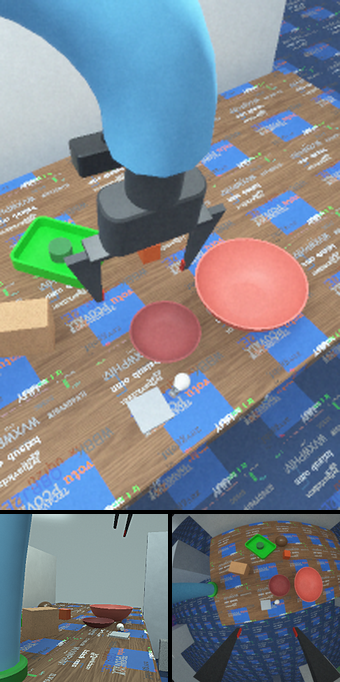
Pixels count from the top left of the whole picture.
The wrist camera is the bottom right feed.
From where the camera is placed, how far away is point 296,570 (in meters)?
0.352

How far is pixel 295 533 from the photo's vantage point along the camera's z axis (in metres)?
0.323

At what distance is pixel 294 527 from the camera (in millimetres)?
316

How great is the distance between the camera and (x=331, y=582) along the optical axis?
0.326 meters

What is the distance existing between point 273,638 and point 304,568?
1.101 metres

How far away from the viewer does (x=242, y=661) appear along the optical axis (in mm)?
1197

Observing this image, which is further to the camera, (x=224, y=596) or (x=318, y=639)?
(x=318, y=639)

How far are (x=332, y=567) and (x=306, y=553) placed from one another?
0.240 metres

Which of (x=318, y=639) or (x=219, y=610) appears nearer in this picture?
(x=219, y=610)

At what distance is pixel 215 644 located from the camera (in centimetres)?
121.7

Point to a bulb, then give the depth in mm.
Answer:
[276, 602], 359 mm

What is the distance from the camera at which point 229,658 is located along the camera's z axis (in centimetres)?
122.5

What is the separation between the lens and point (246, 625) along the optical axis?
1.090 m

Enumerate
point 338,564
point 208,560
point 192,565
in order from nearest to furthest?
point 338,564
point 192,565
point 208,560

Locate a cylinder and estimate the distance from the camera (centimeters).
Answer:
(260,545), 33.5 centimeters

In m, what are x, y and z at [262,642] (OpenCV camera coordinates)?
(0.092, 0.712, 1.094)

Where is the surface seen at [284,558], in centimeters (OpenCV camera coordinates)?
(14.5, -20.6, 34.4)

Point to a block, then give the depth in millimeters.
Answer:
[286, 554], 312 millimeters

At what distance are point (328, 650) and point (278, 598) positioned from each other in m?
2.219

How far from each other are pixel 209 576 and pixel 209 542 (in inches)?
30.09

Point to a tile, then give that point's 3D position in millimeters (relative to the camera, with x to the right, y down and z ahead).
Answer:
(265, 604), at (50, 34, 383)

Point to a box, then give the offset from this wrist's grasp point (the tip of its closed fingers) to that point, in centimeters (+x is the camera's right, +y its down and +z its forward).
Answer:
(239, 569), offset (-9.0, -17.2, 20.3)

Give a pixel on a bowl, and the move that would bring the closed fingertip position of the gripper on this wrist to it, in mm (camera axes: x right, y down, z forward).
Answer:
(279, 585), offset (99, -111, 257)
